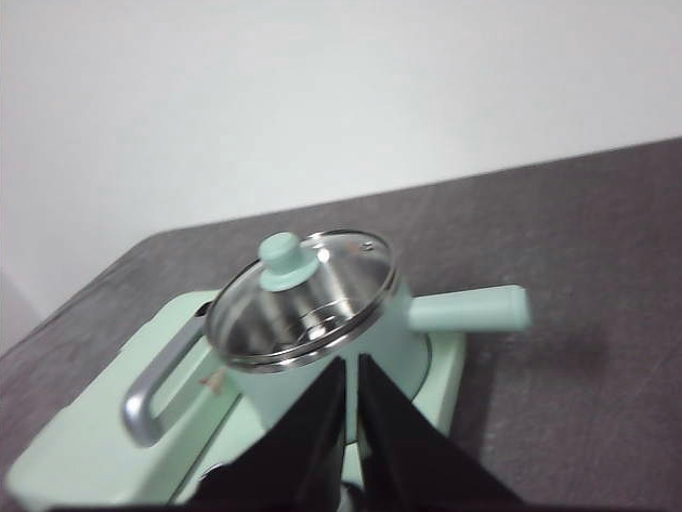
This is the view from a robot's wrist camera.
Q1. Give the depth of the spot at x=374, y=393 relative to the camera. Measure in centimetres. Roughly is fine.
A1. Close to 10 centimetres.

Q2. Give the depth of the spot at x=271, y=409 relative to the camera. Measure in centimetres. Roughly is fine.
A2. Close to 35 centimetres.

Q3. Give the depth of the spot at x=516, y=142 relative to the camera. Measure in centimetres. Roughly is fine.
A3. Close to 72 centimetres.

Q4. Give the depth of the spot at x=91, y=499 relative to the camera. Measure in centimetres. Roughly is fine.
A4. Close to 35 centimetres.

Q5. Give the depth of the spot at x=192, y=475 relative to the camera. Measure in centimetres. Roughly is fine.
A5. Close to 38 centimetres.

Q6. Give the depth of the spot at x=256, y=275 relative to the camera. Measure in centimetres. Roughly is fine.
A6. Close to 41 centimetres.

